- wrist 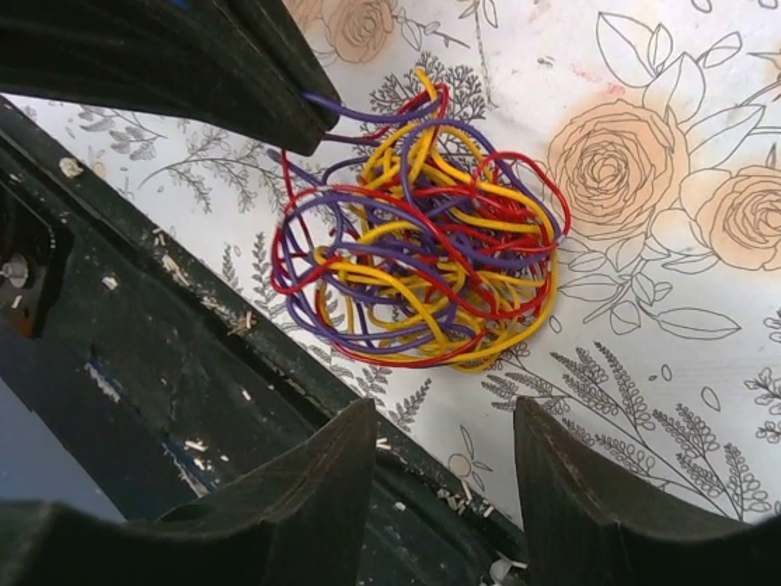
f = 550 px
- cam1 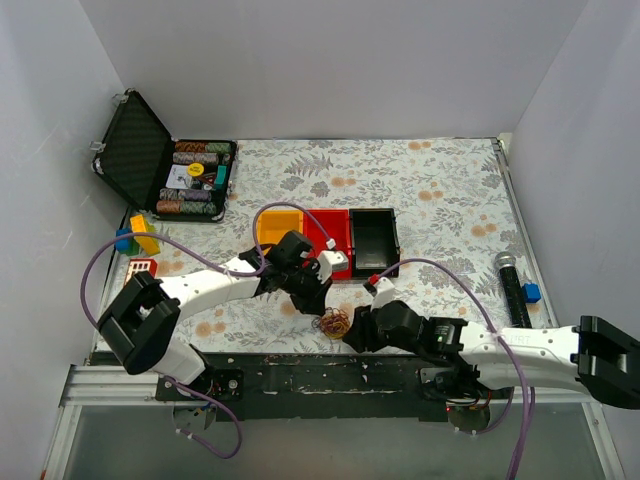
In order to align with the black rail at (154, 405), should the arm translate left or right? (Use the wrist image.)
Left.
